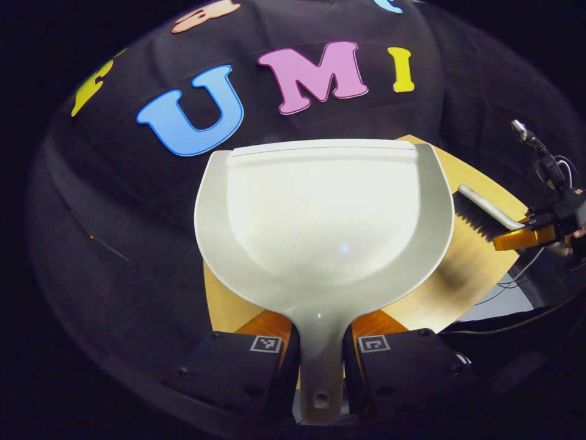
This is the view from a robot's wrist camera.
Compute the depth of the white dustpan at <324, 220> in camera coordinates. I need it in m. The white dustpan at <324, 220> sits about 0.146 m away.
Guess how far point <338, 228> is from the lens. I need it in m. That's 0.143 m.
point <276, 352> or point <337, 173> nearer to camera Looks like point <276, 352>.
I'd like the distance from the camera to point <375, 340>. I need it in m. It's 0.064 m away.
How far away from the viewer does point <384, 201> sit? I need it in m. I'd say 0.139 m.
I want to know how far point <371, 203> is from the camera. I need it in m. 0.141 m or so.
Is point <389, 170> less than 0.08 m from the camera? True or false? false
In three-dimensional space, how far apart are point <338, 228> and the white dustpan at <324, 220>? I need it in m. It's about 0.013 m.
